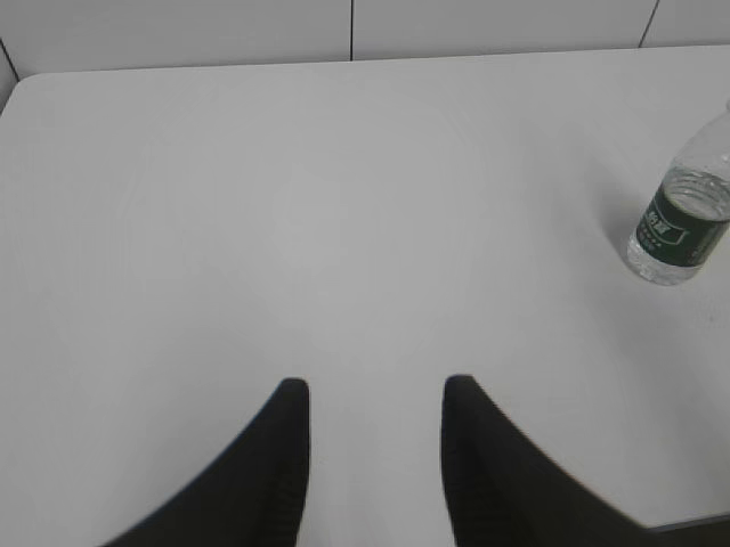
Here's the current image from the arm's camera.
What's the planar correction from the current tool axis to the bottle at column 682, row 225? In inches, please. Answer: right by 8.2; down by 1.6
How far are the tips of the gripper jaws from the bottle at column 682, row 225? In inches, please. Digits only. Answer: 13.4
